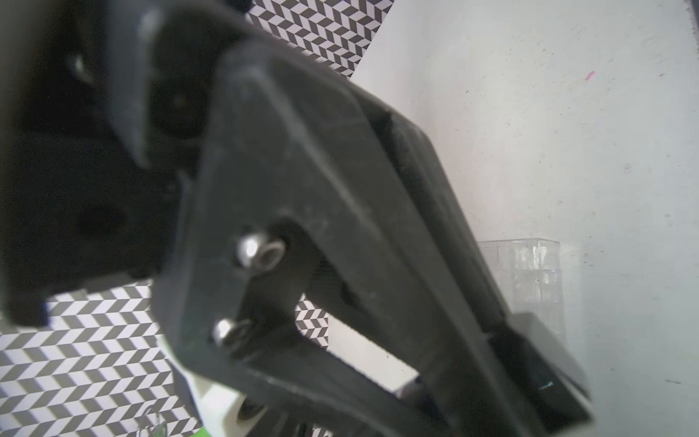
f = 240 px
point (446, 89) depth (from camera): 33.5 centimetres.
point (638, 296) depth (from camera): 17.2 centimetres.
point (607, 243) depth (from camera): 18.7 centimetres.
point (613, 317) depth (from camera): 18.2 centimetres.
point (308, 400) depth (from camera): 4.8 centimetres.
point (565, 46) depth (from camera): 21.7 centimetres.
